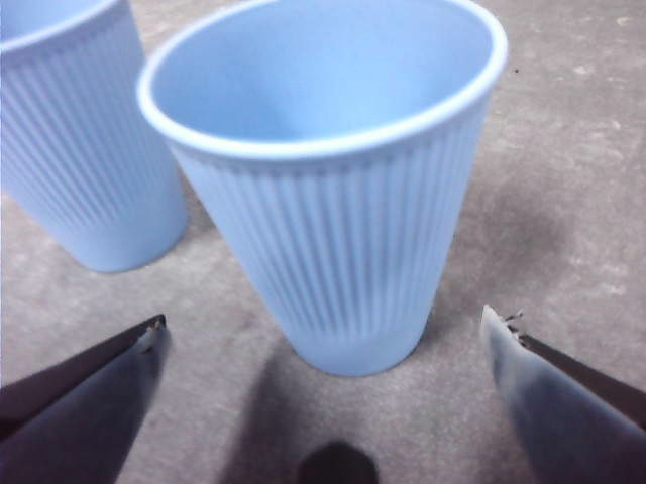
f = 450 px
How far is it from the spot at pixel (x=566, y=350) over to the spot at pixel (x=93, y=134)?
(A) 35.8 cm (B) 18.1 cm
(B)
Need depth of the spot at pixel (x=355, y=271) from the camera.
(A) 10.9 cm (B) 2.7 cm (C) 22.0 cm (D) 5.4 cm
(A)
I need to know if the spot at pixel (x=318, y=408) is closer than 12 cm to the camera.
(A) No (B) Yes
(A)
